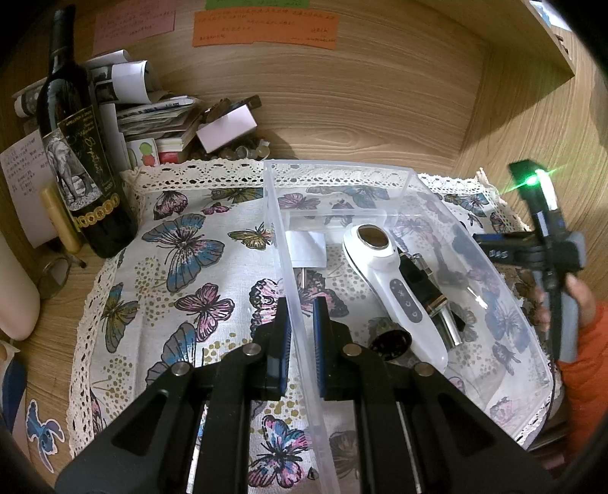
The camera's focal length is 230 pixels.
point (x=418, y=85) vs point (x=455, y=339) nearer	Point (x=455, y=339)
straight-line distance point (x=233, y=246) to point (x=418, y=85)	399mm
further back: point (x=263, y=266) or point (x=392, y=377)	Point (x=263, y=266)
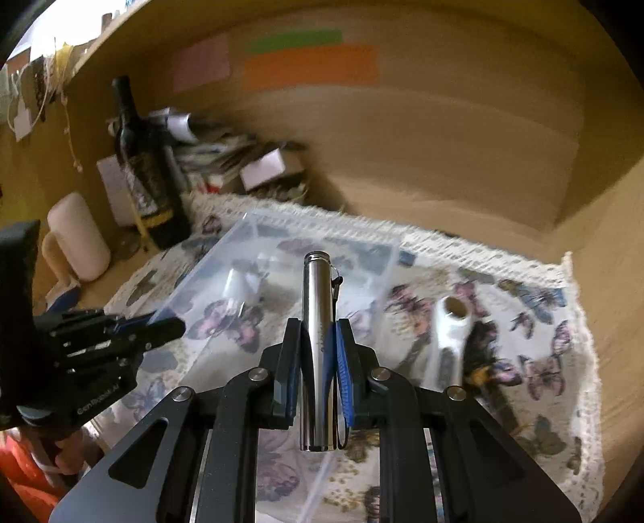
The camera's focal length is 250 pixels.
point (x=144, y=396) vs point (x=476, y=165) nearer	Point (x=144, y=396)
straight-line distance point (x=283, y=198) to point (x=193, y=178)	147mm
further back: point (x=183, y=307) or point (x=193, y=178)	Point (x=193, y=178)
